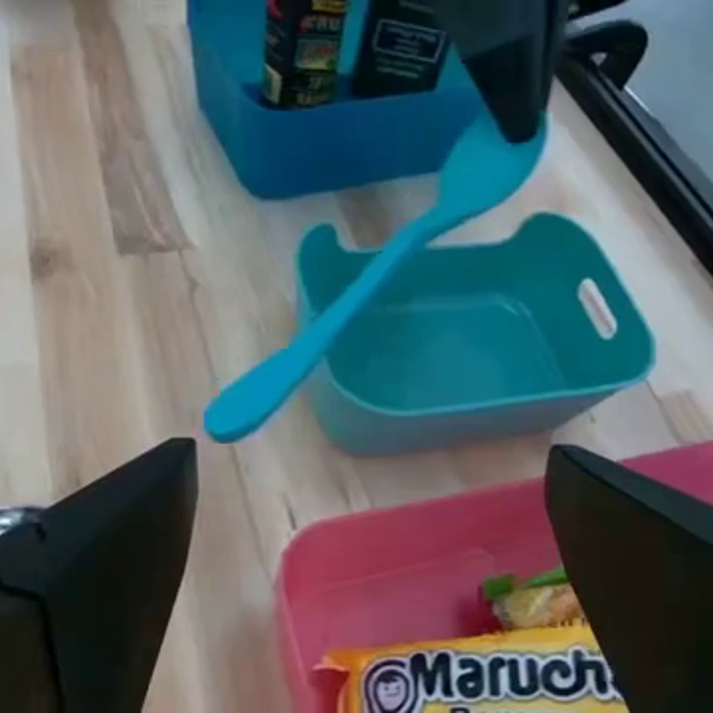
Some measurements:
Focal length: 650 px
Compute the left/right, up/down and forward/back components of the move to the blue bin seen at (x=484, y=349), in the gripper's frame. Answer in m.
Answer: 0.078 right, then 0.060 down, then 0.226 forward
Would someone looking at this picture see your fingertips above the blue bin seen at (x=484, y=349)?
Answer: no
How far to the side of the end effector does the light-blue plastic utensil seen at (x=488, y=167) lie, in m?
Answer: 0.055 right
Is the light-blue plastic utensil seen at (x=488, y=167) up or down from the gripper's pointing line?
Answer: up
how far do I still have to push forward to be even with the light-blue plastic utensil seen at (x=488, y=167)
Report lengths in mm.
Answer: 160
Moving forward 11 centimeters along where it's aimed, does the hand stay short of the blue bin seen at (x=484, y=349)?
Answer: yes
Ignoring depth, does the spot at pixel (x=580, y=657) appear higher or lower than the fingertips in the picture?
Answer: lower
